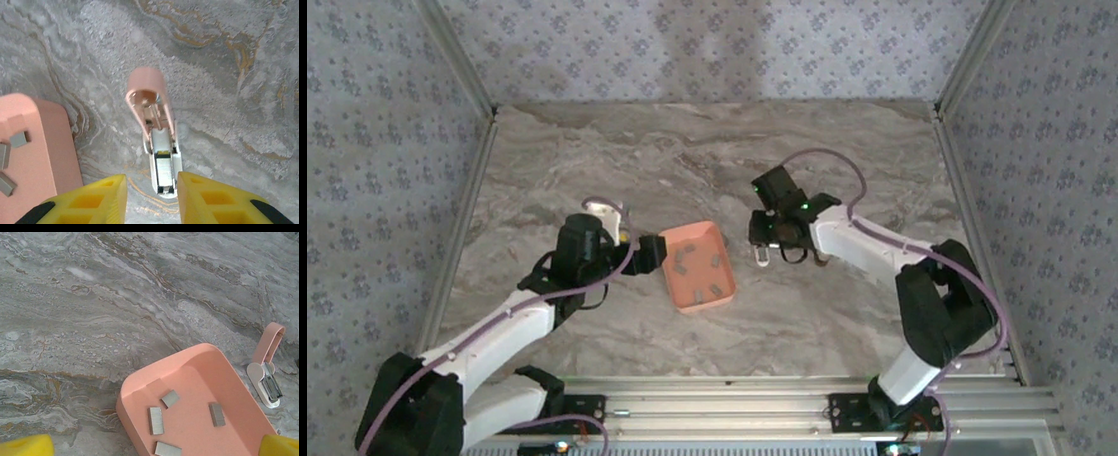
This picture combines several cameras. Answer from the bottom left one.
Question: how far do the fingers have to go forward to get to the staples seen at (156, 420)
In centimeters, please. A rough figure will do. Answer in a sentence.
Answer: Looking down the gripper's axis, the fingertips are behind the staples seen at (156, 420) by 10 cm.

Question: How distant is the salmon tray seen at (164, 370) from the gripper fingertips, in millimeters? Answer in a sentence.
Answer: Distance from the claw tips to the salmon tray seen at (164, 370) is estimated at 155 mm.

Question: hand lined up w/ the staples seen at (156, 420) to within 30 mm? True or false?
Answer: False

